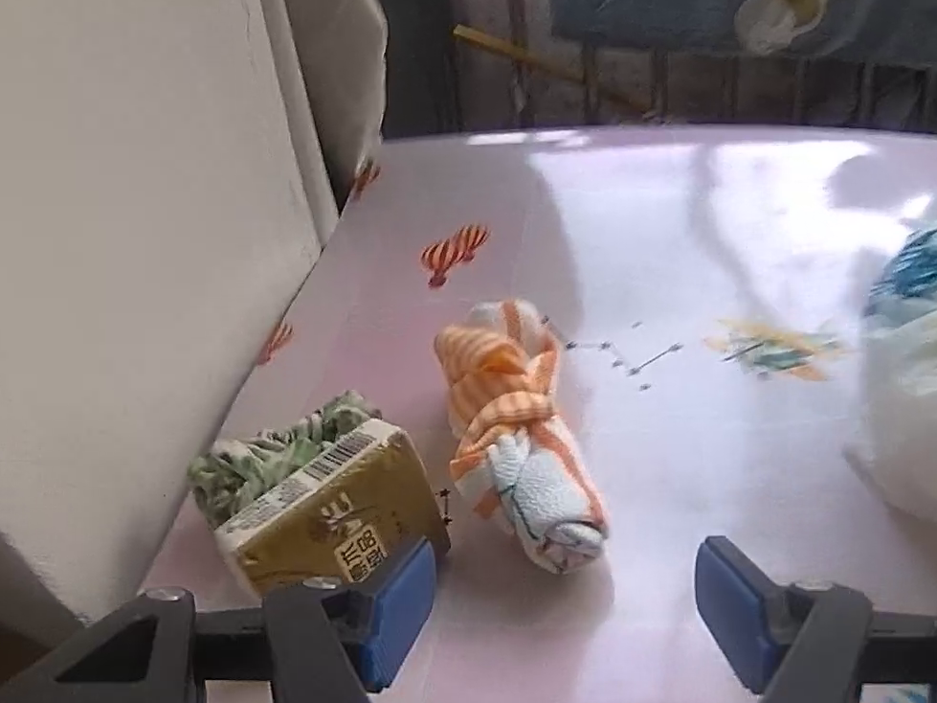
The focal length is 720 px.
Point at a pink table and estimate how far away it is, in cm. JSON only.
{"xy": [654, 266], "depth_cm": 40.0}
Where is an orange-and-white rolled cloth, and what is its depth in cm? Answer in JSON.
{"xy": [524, 445], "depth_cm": 26.2}
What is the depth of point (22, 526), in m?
0.21
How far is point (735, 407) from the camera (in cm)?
31.4
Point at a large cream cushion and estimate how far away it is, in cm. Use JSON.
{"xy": [32, 162], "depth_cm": 20.5}
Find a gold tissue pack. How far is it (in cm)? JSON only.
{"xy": [329, 508], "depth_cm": 22.1}
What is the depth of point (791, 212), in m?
0.43
